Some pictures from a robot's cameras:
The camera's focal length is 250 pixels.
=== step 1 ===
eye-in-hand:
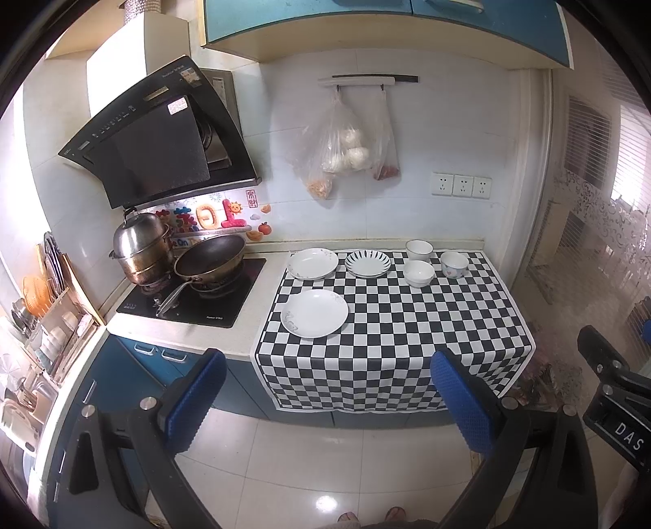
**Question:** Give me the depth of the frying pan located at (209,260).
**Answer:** About 1.044 meters

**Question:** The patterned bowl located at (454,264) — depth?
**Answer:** About 1.009 meters

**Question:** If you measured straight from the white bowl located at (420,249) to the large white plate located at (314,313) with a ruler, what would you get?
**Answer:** About 0.565 meters

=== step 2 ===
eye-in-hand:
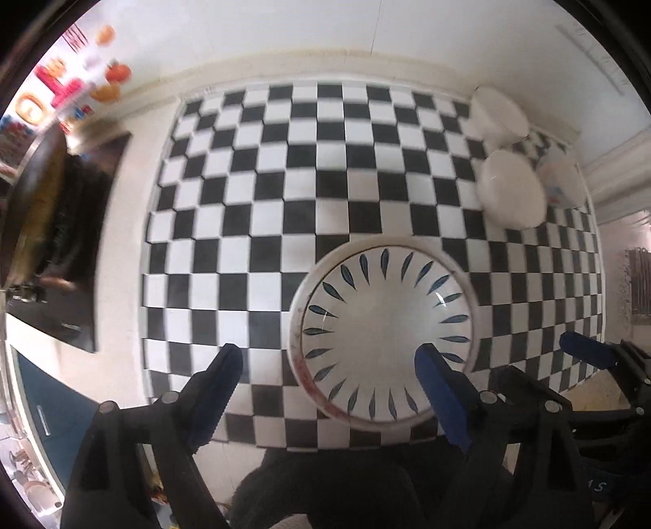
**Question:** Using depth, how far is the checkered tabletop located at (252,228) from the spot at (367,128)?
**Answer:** About 0.210 meters

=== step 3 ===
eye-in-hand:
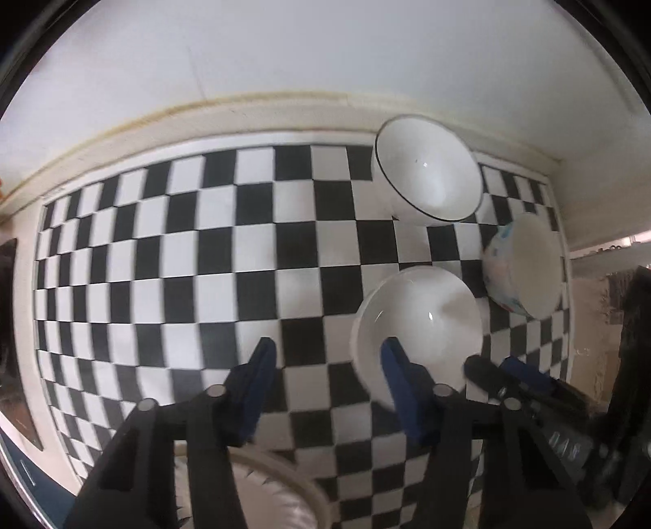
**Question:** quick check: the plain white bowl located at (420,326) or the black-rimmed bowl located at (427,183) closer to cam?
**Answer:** The plain white bowl

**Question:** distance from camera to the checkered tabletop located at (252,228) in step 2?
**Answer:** About 0.278 meters

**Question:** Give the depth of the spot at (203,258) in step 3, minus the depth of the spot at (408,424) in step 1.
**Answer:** -0.951 meters

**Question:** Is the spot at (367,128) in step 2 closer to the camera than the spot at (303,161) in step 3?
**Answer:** No

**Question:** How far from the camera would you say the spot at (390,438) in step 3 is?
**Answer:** About 0.208 meters

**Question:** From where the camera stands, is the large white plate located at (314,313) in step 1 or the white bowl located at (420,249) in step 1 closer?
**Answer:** The large white plate

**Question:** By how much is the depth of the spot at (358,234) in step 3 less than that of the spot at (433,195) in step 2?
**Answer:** 0.056 meters

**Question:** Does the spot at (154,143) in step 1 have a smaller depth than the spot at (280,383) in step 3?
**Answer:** No

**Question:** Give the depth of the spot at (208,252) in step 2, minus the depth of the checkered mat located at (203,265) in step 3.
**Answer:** 0.066 meters

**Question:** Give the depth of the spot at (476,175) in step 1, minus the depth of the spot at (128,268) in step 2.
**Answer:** 0.616 meters

